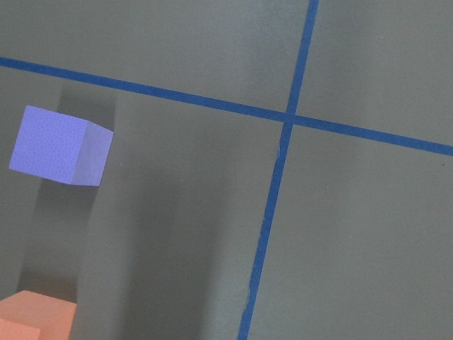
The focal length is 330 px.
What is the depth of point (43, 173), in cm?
29.2
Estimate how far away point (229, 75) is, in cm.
35.2
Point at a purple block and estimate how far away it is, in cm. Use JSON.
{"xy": [60, 148], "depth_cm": 29.3}
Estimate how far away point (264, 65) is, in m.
0.350
